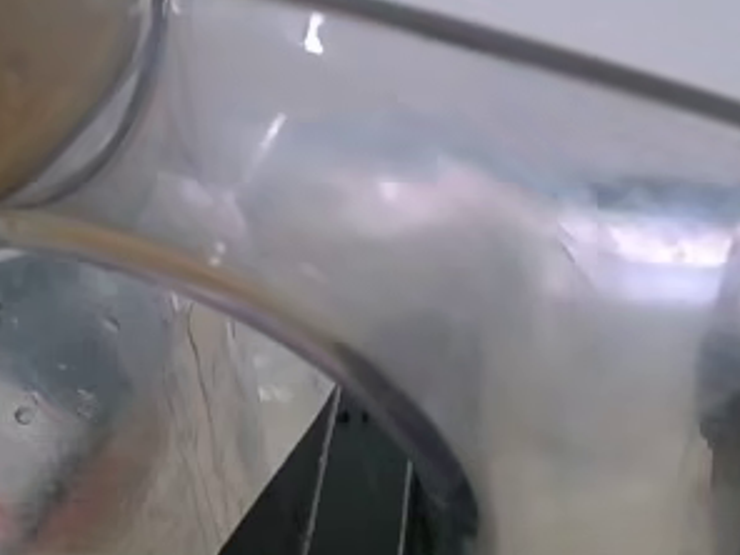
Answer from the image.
### Camera-to-surface at <338, 411> range? Measure in centimetres. Answer in JSON.
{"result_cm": 7.3}

### Estimate how far from the lens the surface at <336, 518> is. Measure in centimetres. Answer in JSON.
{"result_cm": 6.7}

### Tell me the distance between the surface at <311, 538> and the surface at <336, 518>. Measure in centimetres. Answer in JSON.
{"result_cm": 0.2}

### distance camera the surface at <311, 538>
Measure in centimetres. Answer in JSON.
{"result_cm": 6.6}

### Please tell me the depth of the surface at <253, 541> as seen from the camera. Measure in centimetres. Answer in JSON.
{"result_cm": 6.6}

### How long would a straight line from the surface at <253, 541> to the surface at <338, 411> be? Measure in centimetres. Answer in JSON.
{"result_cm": 1.2}

